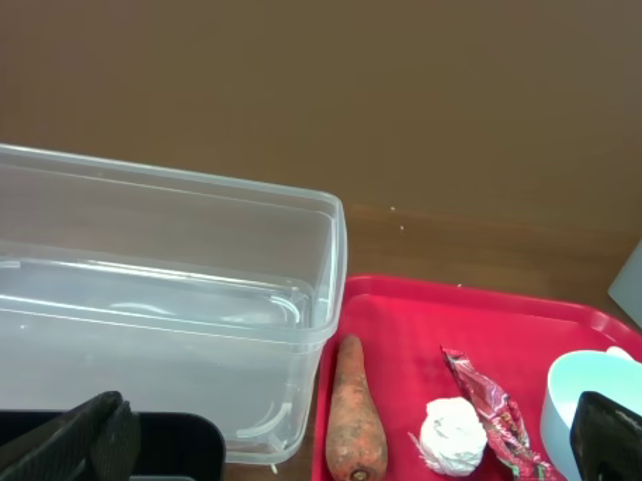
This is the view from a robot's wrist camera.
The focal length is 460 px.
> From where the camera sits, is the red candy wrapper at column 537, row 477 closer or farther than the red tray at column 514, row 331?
Closer
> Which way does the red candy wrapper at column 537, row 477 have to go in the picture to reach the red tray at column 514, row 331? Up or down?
Up
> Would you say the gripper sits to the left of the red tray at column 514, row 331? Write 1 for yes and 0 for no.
1
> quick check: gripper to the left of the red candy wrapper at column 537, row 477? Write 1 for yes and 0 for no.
1
